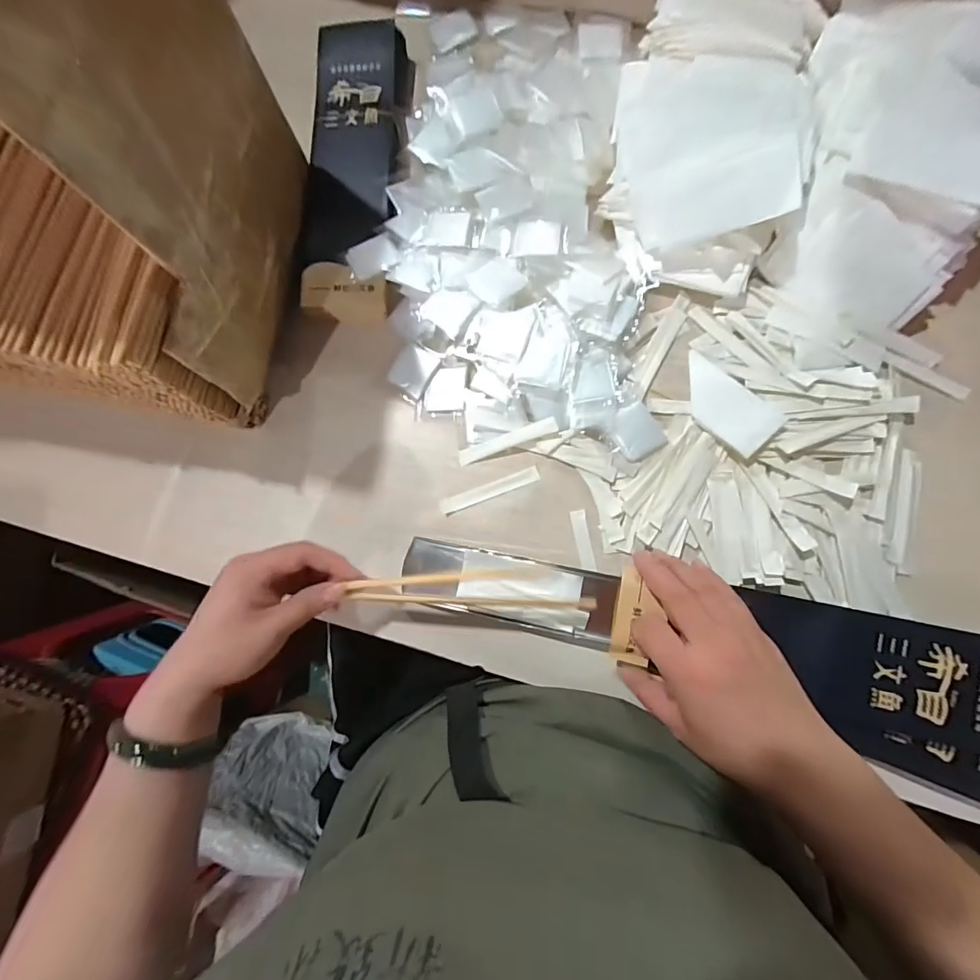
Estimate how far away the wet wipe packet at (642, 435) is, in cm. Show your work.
Edges: (620, 407), (649, 456)
Actual size ≈ 4.8 cm
Size in pixels = √((649 − 620)² + (456 − 407)²) = 57 px
Focal length ≈ 450 px
Depth = focal length × actual size / size in pixels = 450 × 4.8 / 57 = 37.9 cm
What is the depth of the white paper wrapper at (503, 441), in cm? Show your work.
Edges: (458, 459), (557, 423)
Actual size ≈ 9.2 cm
Size in pixels = √((557 − 458)² + (459 − 423)²) = 105 px
Depth = focal length × actual size / size in pixels = 450 × 9.2 / 105 = 39.4 cm
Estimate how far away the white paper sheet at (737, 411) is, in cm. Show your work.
Edges: (688, 356), (784, 424)
Actual size ≈ 9.7 cm
Size in pixels = √((784 − 688)² + (424 − 356)²) = 118 px
Depth = focal length × actual size / size in pixels = 450 × 9.7 / 118 = 37.0 cm
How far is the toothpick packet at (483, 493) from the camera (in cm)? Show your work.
Edges: (440, 510), (538, 472)
Actual size ≈ 9.3 cm
Size in pixels = √((538 − 440)² + (510 − 472)²) = 105 px
Depth = focal length × actual size / size in pixels = 450 × 9.3 / 105 = 39.9 cm
